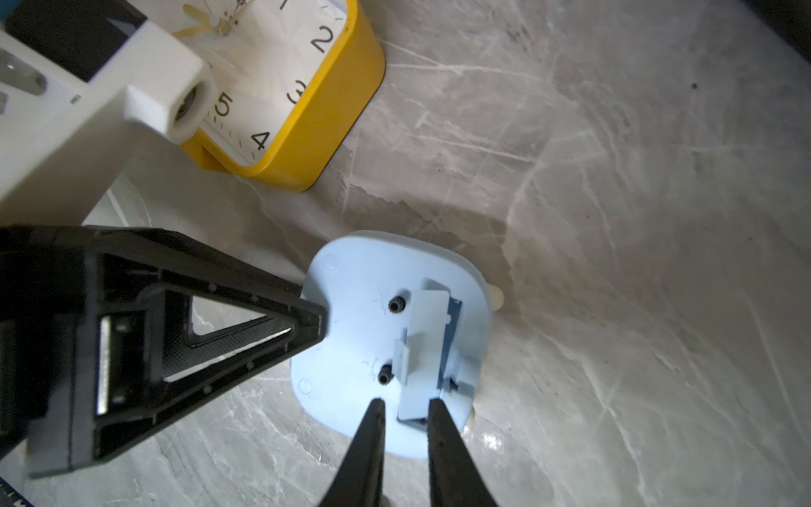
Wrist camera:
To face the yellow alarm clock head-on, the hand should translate 2.2 inches left and 4.2 inches up.
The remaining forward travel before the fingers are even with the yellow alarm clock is 4.2 inches.
